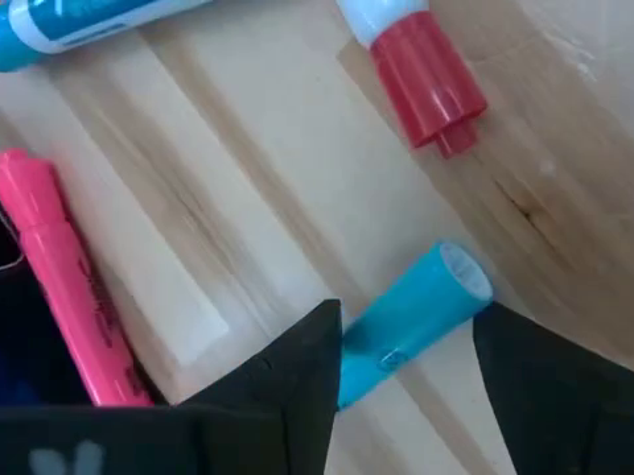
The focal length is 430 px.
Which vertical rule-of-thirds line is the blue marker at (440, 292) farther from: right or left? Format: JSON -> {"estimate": "left"}
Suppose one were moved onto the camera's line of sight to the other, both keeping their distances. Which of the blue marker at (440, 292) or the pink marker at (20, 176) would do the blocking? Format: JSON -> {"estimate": "the blue marker"}
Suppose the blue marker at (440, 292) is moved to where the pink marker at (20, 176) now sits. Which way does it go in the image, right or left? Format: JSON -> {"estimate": "left"}
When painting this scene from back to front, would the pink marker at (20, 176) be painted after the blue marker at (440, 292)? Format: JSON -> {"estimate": "no"}
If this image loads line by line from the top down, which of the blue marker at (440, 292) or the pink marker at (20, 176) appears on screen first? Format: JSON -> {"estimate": "the pink marker"}
